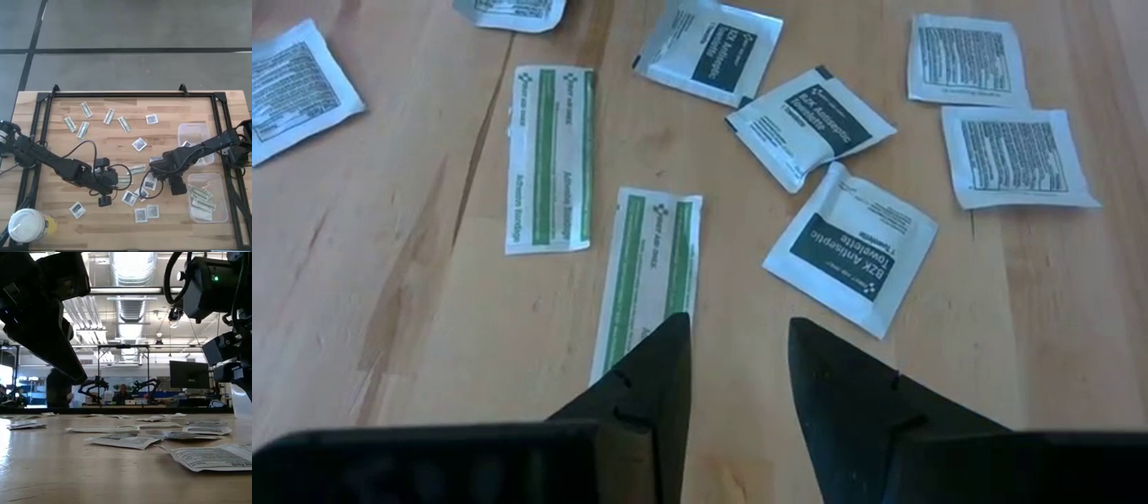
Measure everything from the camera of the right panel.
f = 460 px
**If I wanted my jaws lined up with the square white packet at pixel (850,248), how far would I slide sideways?**
4.8 cm to the right

**Tell me how far into the scene the square white packet at pixel (850,248) sits, measured from the camera.**
17.9 cm

